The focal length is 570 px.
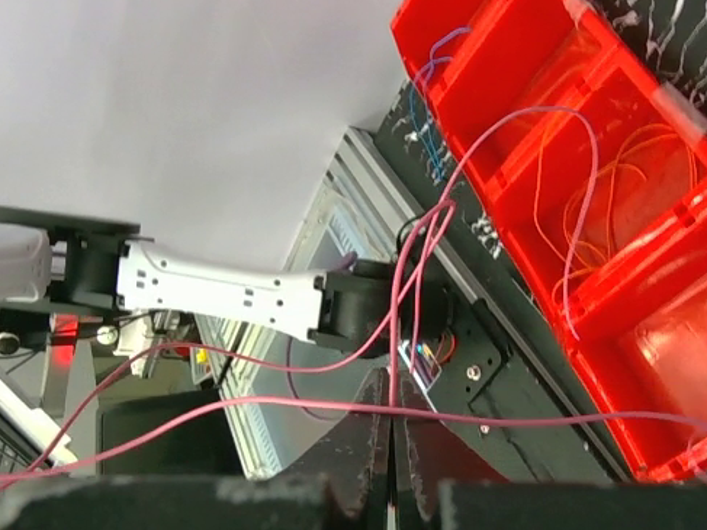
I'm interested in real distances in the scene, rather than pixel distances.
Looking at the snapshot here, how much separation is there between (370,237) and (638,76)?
0.407 m

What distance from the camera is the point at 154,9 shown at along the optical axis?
0.606 meters

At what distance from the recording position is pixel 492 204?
451 mm

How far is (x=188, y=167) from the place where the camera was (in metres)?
0.737

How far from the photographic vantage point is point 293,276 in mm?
512

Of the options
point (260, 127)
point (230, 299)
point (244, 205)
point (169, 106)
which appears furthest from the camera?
point (244, 205)

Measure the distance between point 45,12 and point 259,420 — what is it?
2.092 feet

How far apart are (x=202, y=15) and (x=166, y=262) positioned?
0.282 meters

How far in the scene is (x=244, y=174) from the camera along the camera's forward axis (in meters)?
0.774

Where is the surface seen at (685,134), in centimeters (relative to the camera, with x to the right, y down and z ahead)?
(19.4, -7.7, 32.2)

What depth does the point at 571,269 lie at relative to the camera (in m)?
0.457

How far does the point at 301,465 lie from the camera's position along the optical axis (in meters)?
0.083

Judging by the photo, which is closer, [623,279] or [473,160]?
[623,279]

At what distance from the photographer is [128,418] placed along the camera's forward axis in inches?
59.17

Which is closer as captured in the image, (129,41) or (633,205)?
(633,205)

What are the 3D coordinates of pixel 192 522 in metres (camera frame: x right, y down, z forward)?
(-0.009, 0.015, 0.033)

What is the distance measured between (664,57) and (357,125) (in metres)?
0.431

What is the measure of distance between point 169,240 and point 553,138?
0.556m

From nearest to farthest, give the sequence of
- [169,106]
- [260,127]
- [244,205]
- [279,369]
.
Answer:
1. [169,106]
2. [260,127]
3. [244,205]
4. [279,369]

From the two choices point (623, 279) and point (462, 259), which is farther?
point (462, 259)

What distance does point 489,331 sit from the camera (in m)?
0.533

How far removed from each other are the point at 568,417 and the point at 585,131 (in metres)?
0.228

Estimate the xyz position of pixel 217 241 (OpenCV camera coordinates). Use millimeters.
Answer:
(-193, -32, 829)
